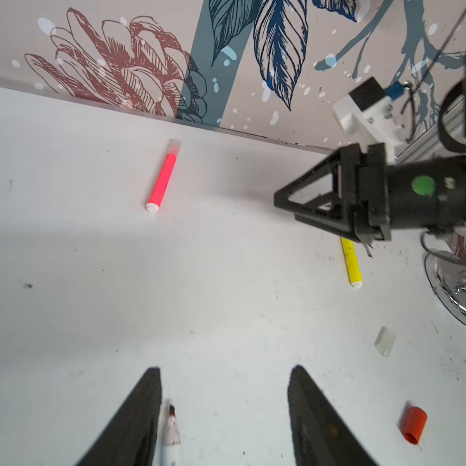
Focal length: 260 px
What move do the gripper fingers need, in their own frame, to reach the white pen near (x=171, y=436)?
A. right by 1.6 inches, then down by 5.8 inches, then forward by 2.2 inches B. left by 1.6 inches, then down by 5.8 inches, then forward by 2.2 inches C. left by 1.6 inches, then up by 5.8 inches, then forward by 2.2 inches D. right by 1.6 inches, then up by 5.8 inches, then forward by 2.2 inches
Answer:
B.
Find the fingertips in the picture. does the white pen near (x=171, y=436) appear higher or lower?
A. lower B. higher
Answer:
A.
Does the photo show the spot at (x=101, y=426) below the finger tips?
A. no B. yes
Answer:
B.
